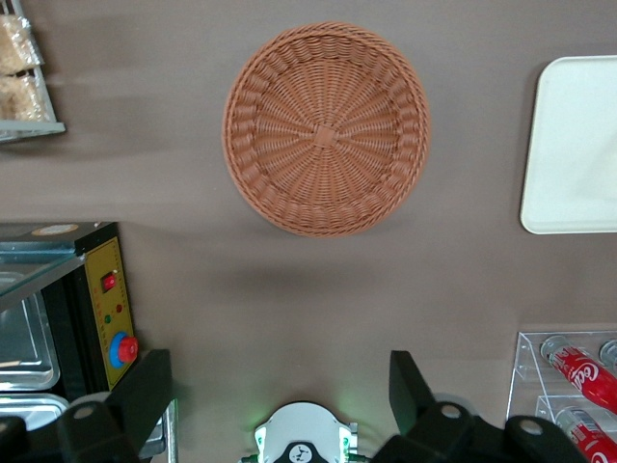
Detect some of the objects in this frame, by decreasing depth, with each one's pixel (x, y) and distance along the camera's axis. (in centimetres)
1. clear plastic bin: [537, 389]; 70.3 cm
2. white rectangular tray: [570, 186]; 59.4 cm
3. metal tray: [37, 410]; 58.6 cm
4. metal tray: [28, 357]; 58.4 cm
5. round wicker basket: [326, 131]; 56.8 cm
6. red soda bottle: [583, 431]; 56.0 cm
7. red soda bottle: [597, 384]; 54.9 cm
8. black and yellow oven: [67, 329]; 53.6 cm
9. packaged bread: [23, 100]; 53.1 cm

